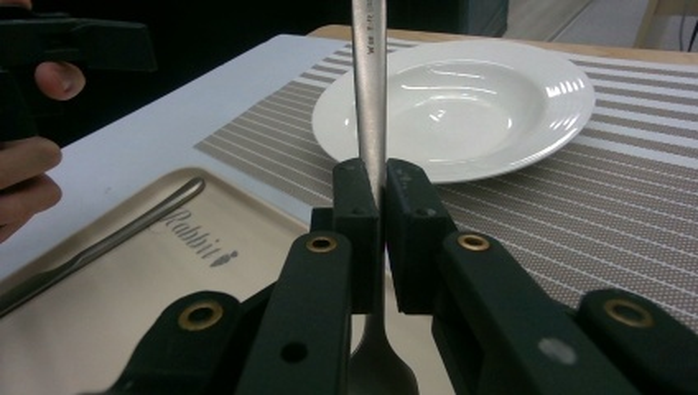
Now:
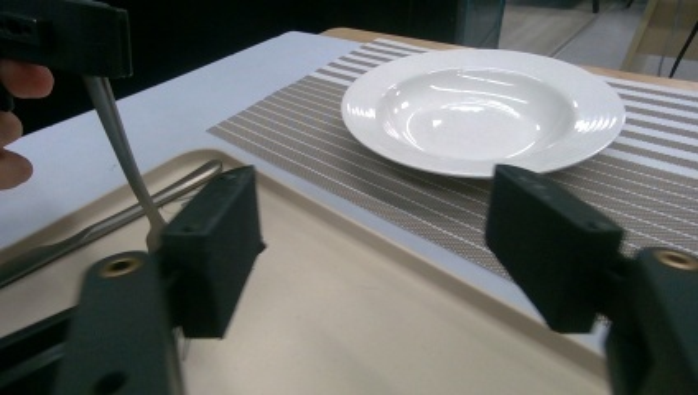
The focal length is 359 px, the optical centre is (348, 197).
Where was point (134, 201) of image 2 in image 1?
[122, 224]
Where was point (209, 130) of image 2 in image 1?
[196, 146]
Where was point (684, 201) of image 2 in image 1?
[655, 189]
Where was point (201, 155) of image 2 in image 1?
[184, 173]
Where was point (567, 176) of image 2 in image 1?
[539, 171]
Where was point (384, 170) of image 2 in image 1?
hidden
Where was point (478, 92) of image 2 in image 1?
[454, 87]
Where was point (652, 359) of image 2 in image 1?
on the gripper
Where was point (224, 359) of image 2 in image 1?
hidden
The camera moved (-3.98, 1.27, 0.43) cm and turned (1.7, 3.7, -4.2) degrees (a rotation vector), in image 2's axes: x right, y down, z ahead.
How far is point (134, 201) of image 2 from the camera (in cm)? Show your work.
Same point in image 1: (122, 224)
Lens distortion: small
Without the rotation = (122, 224) rotated by (-1.7, -3.7, 4.2) degrees = (86, 218)
Shift in x = 86 - 134 = -48 px
Pixels from centre = 86 - 348 = -262 px
Depth = (focal length × move right - pixels from centre × move ahead) / shift = (359 × (-3.98) - (-262) × 0.43) / (-48) = (-1428.82 - (-112.66)) / (-48) = -1316.16 / (-48) = 27.4 cm
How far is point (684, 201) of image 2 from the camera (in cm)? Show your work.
Same point in image 1: (655, 189)
Lens distortion: small
Without the rotation = (655, 189) rotated by (-1.7, -3.7, 4.2) degrees = (617, 220)
Shift in x = 617 - 684 = -67 px
Pixels from centre = 617 - 348 = 269 px
Depth = (focal length × move right - pixels from centre × move ahead) / shift = (359 × (-3.98) - 269 × 0.43) / (-67) = (-1428.82 - 115.67) / (-67) = -1544.49 / (-67) = 23.1 cm
